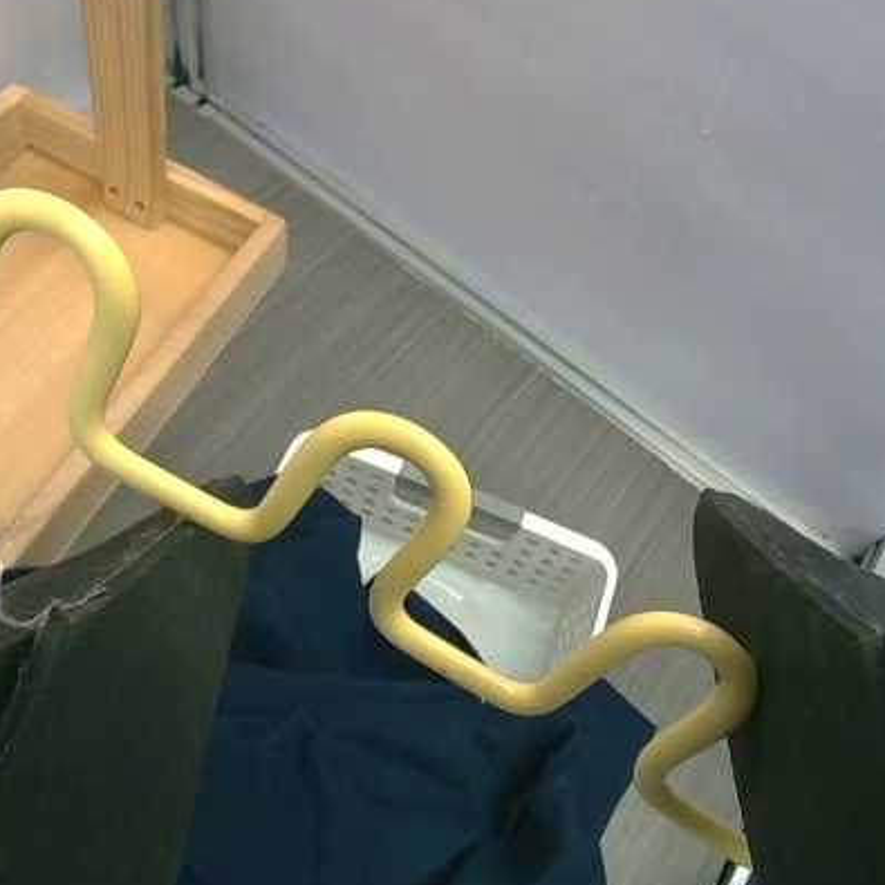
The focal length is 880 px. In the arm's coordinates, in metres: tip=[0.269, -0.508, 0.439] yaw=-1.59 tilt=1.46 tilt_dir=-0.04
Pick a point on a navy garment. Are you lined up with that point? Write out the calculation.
Navy garment: pixel (375, 803)
Where the gripper would land if lowered straight down: (344, 767)
Error right in the picture ≈ 0.015 m
Error up in the picture ≈ -0.010 m
Picture right, in the arm's axes = (cos(yaw), sin(yaw)) = (cos(-1.59), sin(-1.59)) = (-0.019, -1.000)
Picture up, in the arm's axes = (-sin(yaw), cos(yaw)) = (1.000, -0.019)
Move = error right × picture right + error up × picture up = 0.015 × (-0.019, -1.000) + (-0.010) × (1.000, -0.019) = (-0.010, -0.015) m
New position = tip + move = (0.269, -0.508) + (-0.010, -0.015) = (0.259, -0.523) m
Distance to move = √((-0.010)² + (-0.015)²) = 0.018 m
Lined up (within 0.02 m)? 0.018 < 0.02, so yes
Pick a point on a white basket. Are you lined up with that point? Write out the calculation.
White basket: pixel (523, 583)
Where the gripper would land if lowered straight down: (344, 767)
Error right in the picture ≈ 0.117 m
Error up in the picture ≈ 0.148 m
Picture right, in the arm's axes = (cos(yaw), sin(yaw)) = (cos(-1.59), sin(-1.59)) = (-0.019, -1.000)
Picture up, in the arm's axes = (-sin(yaw), cos(yaw)) = (1.000, -0.019)
Move = error right × picture right + error up × picture up = 0.117 × (-0.019, -1.000) + 0.148 × (1.000, -0.019) = (0.146, -0.120) m
New position = tip + move = (0.269, -0.508) + (0.146, -0.120) = (0.415, -0.628) m
Distance to move = √(0.146² + (-0.120)²) = 0.189 m
Lined up (within 0.02 m)? 0.189 ≥ 0.02, so no
